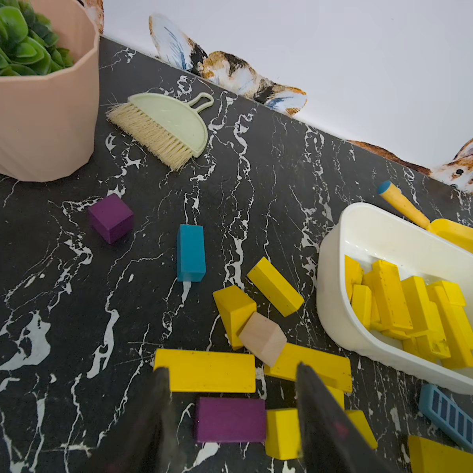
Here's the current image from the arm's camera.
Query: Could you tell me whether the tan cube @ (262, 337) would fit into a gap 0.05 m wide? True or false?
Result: true
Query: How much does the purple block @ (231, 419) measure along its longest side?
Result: about 0.059 m
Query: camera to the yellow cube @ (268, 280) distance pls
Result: about 0.276 m
